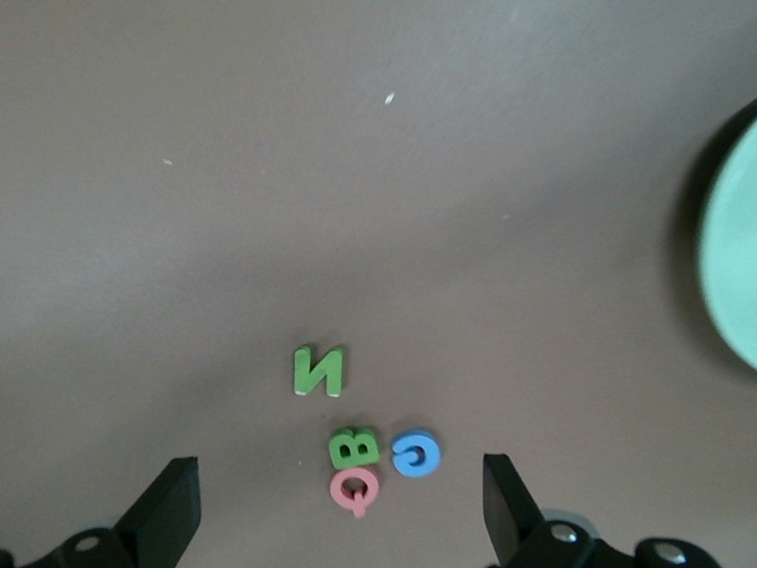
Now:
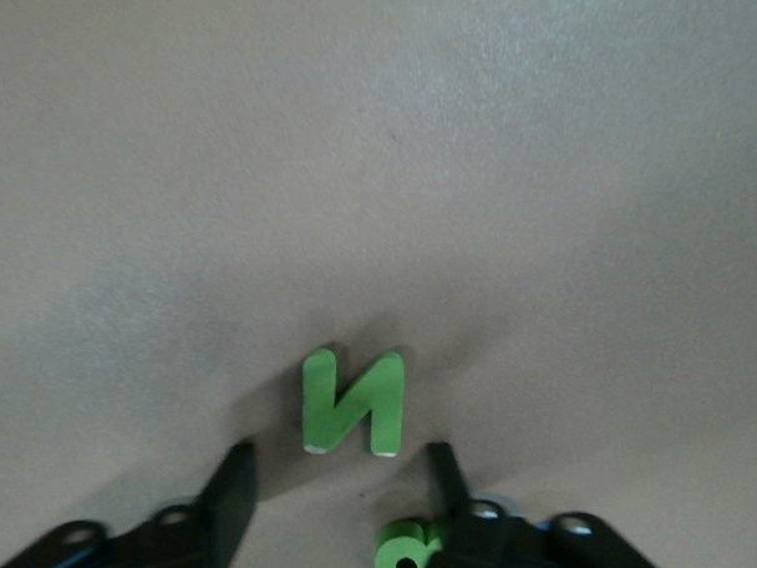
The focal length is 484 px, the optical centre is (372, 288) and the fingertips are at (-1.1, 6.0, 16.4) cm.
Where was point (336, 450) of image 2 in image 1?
[310, 393]
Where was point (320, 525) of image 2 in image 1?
[303, 429]
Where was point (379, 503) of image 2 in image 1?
[331, 420]
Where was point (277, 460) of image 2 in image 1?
[281, 398]
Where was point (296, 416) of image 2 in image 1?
[291, 377]
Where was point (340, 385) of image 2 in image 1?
[312, 362]
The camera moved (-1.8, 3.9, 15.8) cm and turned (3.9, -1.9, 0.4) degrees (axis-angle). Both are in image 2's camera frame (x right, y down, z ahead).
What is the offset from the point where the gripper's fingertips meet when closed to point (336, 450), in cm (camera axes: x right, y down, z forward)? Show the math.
Match in image 1: (310, 393)
Lens distortion: small
With the camera's turn undone = (310, 393) rotated by (-3.9, 1.9, -0.4) degrees = (326, 428)
Parallax in y = 428 - 450 = -22 px
Pixels from centre = 428 - 288 = 140 px
Depth = (focal length * move down - pixels from centre * move ahead) / parallax = (484 * 3.9 - 140 * 15.8) / (-22) = (1887.6 - 2212) / (-22) = -324.4 / (-22) = 14.7 cm
Right of the camera = (x - centre x) * depth / focal length = (336 - 372) * 14.7 / 484 = -1.1 cm
Down from the camera = (y - centre y) * depth / focal length = (450 - 288) * 14.7 / 484 = 4.9 cm
From the fingertips = (right, down, depth) - fingertips = (-1.1, 4.9, 14.7) - (-1.1, 6.0, 16.4) = (0.0, -1.1, -1.7) cm
Between the fingers? maybe
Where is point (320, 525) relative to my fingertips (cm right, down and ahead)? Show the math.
Match in image 1: (303, 429)
Lens distortion: small
With the camera's turn undone = (303, 429) rotated by (-3.9, 1.9, -0.4) degrees = (319, 465)
Parallax in y = 465 - 525 = -60 px
Pixels from centre = 465 - 288 = 177 px
Depth = (focal length * move down - pixels from centre * move ahead) / parallax = (484 * 3.9 - 177 * 15.8) / (-60) = (1887.6 - 2796.6) / (-60) = -909 / (-60) = 15.2 cm
Right of the camera = (x - centre x) * depth / focal length = (320 - 372) * 15.2 / 484 = -1.6 cm
Down from the camera = (y - centre y) * depth / focal length = (525 - 288) * 15.2 / 484 = 7.4 cm
From the fingertips = (right, down, depth) - fingertips = (-1.6, 7.4, 15.2) - (-1.1, 6.0, 16.4) = (-0.5, 1.4, -1.2) cm
Between the fingers? maybe
